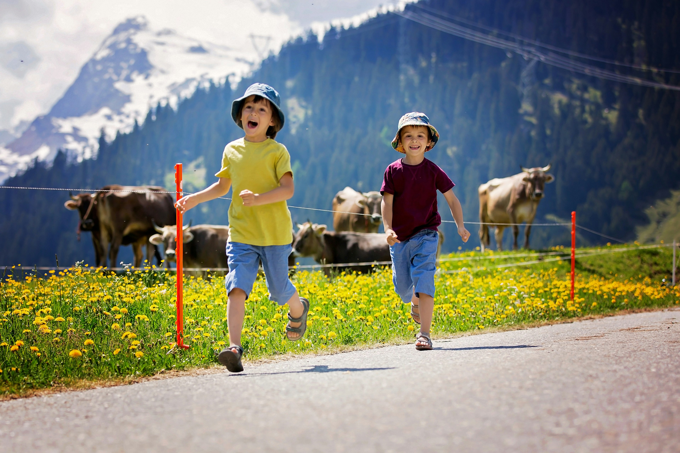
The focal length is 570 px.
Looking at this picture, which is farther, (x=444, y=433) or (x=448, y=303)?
(x=448, y=303)

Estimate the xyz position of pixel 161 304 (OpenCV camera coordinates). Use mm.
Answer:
(-1639, 718, 5281)

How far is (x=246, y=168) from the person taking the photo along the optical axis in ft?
12.6

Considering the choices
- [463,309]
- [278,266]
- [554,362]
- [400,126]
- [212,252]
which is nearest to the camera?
[554,362]

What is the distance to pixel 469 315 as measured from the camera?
6.23 m

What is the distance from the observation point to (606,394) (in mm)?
2455

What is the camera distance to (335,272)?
34.3 ft

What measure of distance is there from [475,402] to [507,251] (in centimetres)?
1287

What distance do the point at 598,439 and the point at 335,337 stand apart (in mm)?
2929

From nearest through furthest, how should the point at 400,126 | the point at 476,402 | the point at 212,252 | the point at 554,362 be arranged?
the point at 476,402, the point at 554,362, the point at 400,126, the point at 212,252

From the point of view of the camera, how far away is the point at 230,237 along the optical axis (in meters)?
3.82

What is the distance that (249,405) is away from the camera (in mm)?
2482

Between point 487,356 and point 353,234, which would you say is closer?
point 487,356

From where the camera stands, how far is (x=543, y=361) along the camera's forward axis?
3256mm

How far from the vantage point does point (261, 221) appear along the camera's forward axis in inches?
149

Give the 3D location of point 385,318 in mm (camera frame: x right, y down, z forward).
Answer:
(439, 884, 5523)

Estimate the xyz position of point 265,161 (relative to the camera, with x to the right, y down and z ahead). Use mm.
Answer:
(-497, -434, 3818)

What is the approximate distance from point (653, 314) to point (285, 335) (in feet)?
17.1

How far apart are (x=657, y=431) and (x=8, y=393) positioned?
3126mm

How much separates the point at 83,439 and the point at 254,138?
7.59ft

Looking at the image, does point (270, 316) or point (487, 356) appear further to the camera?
point (270, 316)

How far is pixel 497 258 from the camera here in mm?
13562

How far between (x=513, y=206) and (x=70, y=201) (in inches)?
528
